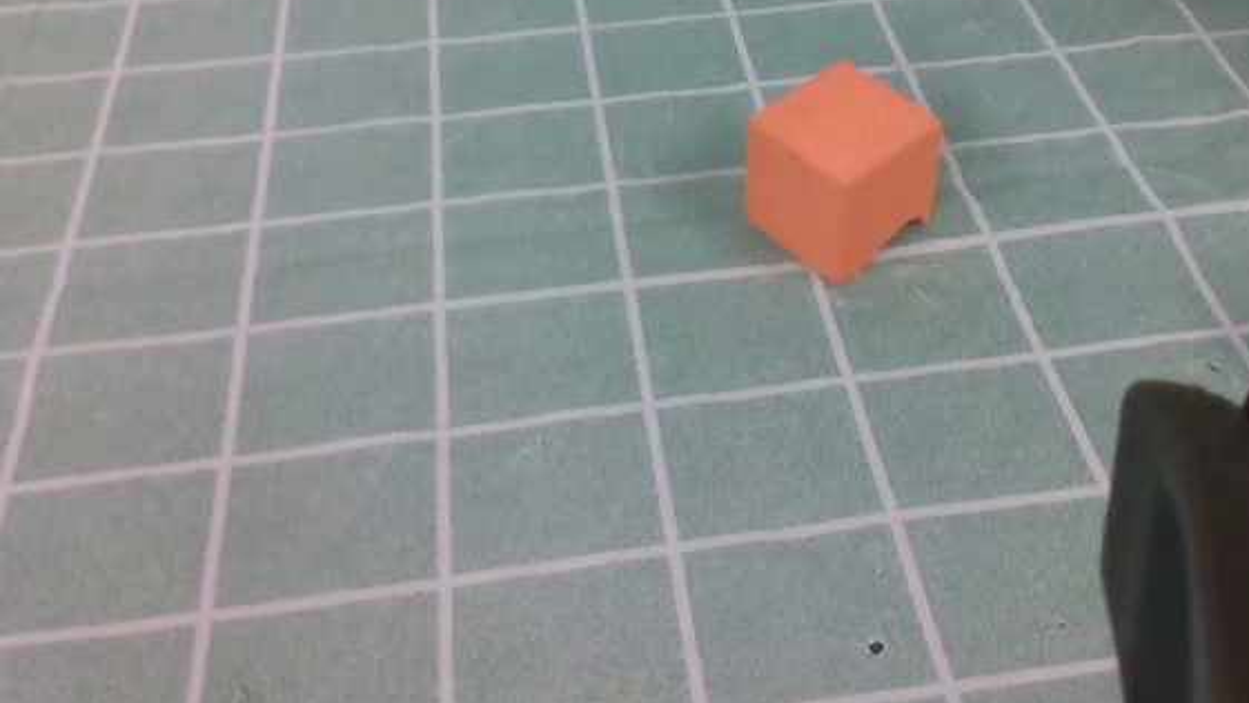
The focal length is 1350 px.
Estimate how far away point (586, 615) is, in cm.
27.8
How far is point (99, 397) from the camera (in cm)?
32.4
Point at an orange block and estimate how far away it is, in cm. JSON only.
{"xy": [842, 154], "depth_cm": 33.1}
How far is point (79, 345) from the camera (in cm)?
33.7
